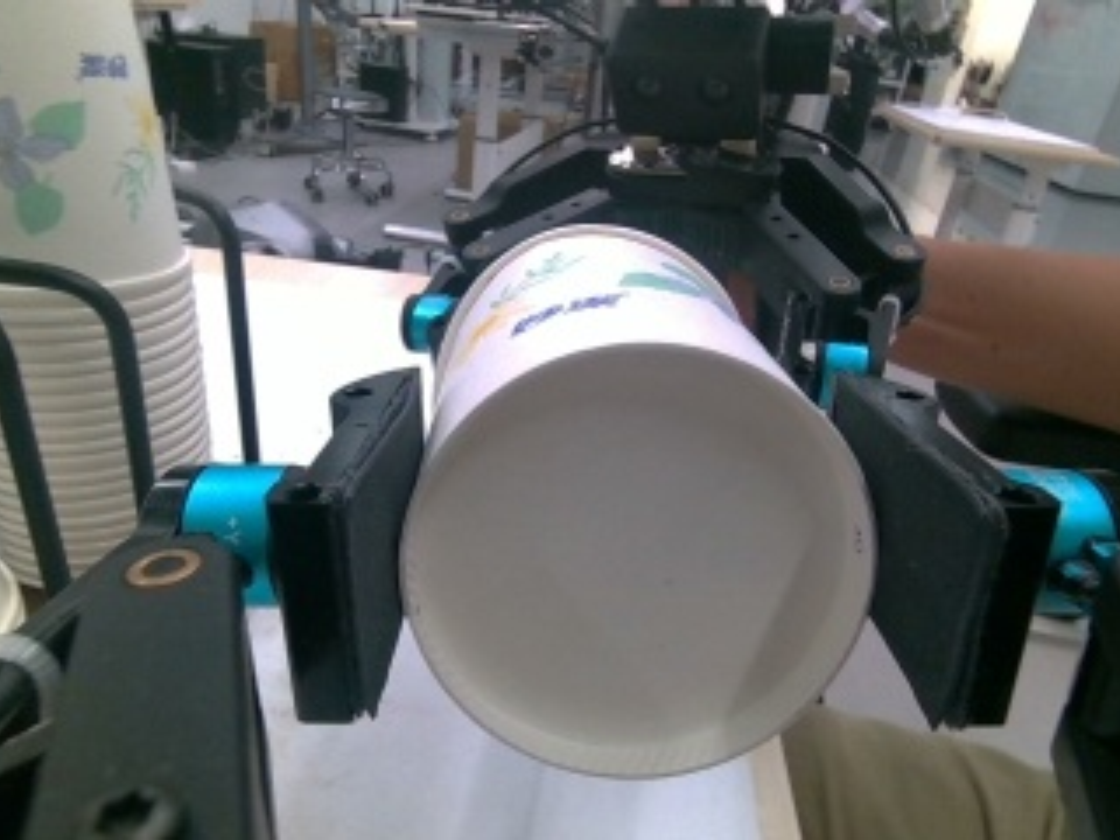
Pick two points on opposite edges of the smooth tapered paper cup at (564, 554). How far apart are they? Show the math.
Actual size ≈ 5.2 cm
Opposite edges: (432, 660), (786, 379)
Size in the image = √((786 − 432)² + (660 − 379)²) = 452 px
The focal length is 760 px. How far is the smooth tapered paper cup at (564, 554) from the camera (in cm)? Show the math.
Depth = focal length × actual size ÷ size in the image = 760 × 5.2 ÷ 452 = 8.7 cm
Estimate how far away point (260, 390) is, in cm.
41.3
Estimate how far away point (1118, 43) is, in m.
3.273
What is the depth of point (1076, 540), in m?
0.077
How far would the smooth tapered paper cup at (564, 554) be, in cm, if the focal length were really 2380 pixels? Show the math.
Depth = focal length × actual size ÷ size in the image = 2380 × 5.2 ÷ 452 = 27.4 cm
